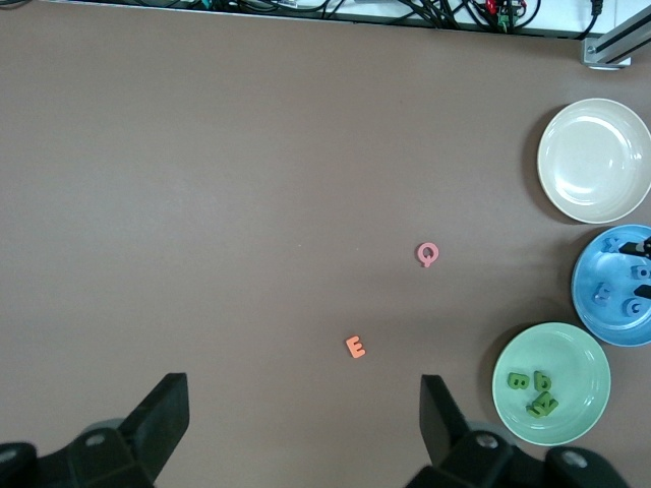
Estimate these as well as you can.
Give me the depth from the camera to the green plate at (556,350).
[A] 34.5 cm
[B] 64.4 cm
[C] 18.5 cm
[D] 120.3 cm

B

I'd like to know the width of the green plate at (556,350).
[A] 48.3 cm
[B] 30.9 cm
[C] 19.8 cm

C

